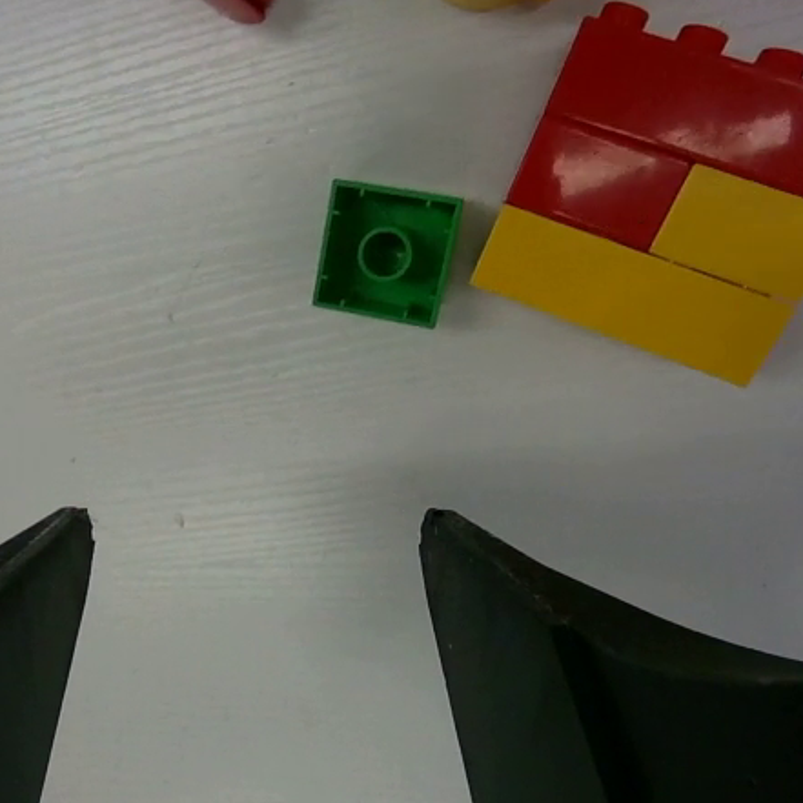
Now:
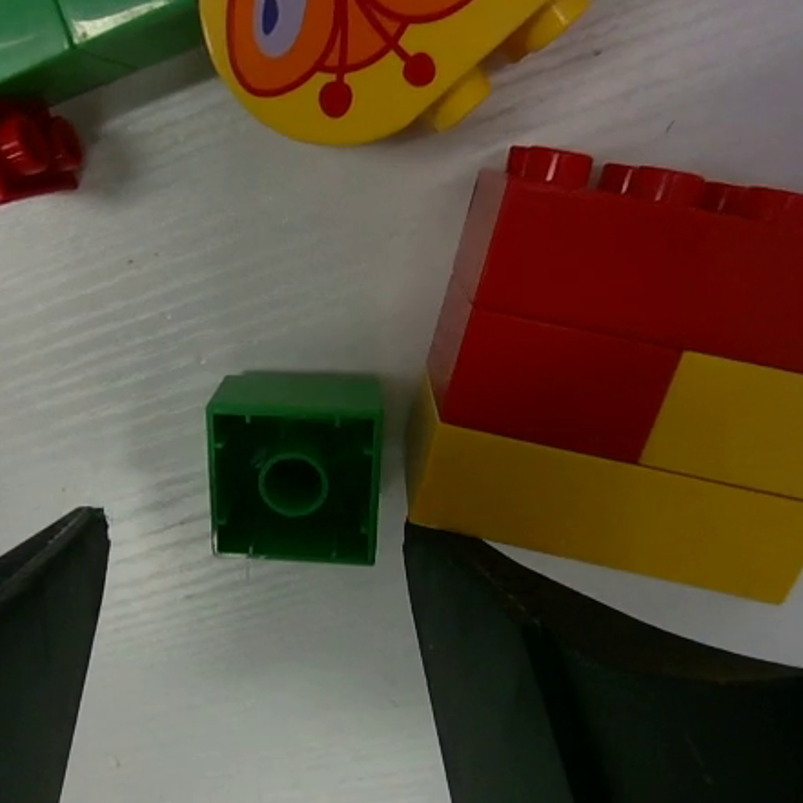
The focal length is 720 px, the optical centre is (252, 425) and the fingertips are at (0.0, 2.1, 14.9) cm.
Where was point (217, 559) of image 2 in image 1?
[316, 309]
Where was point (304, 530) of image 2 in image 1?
[386, 291]
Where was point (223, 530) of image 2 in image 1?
[324, 284]
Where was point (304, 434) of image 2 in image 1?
[401, 214]
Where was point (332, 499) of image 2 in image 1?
[412, 269]
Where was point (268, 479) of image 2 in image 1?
[366, 247]
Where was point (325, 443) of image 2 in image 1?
[414, 224]
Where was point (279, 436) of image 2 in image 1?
[383, 210]
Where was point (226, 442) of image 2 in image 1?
[341, 212]
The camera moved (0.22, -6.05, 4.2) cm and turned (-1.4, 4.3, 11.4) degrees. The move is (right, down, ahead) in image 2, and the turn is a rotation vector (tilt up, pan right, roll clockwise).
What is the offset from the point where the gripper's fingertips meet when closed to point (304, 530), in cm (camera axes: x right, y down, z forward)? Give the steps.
Match in image 1: (386, 291)
Lens distortion: small
With the camera's turn undone = (386, 291) rotated by (1.4, -4.3, -11.4) degrees = (301, 256)
Parallax in y = 256 − 530 = -274 px
Pixels from centre = 256 − 425 = -169 px
Depth = (focal length × move down − pixels from centre × move ahead) / parallax = (720 × (-6.05) − (-169) × 4.2) / (-274) = (-4356 − (-709.8)) / (-274) = -3646.2 / (-274) = 13.3 cm
Right of the camera = (x − centre x) × depth / focal length = (304 − 252) × 13.3 / 720 = 1.0 cm
Down from the camera = (y − centre y) × depth / focal length = (530 − 425) × 13.3 / 720 = 1.9 cm
From the fingertips = (right, down, depth) − fingertips = (1.0, 1.9, 13.3) − (0.0, 2.1, 14.9) = (1.0, -0.2, -1.6) cm
Would closing now pinch that exact spot? maybe
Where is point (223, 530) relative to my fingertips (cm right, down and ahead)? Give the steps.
Match in image 1: (324, 284)
Lens distortion: small
With the camera's turn undone = (324, 284) rotated by (1.4, -4.3, -11.4) degrees = (239, 260)
Parallax in y = 260 − 530 = -270 px
Pixels from centre = 260 − 425 = -165 px
Depth = (focal length × move down − pixels from centre × move ahead) / parallax = (720 × (-6.05) − (-165) × 4.2) / (-270) = (-4356 − (-693)) / (-270) = -3663 / (-270) = 13.6 cm
Right of the camera = (x − centre x) × depth / focal length = (223 − 252) × 13.6 / 720 = -0.5 cm
Down from the camera = (y − centre y) × depth / focal length = (530 − 425) × 13.6 / 720 = 2.0 cm
From the fingertips = (right, down, depth) − fingertips = (-0.5, 2.0, 13.6) − (0.0, 2.1, 14.9) = (-0.5, -0.1, -1.3) cm
Would closing now pinch that exact spot? maybe
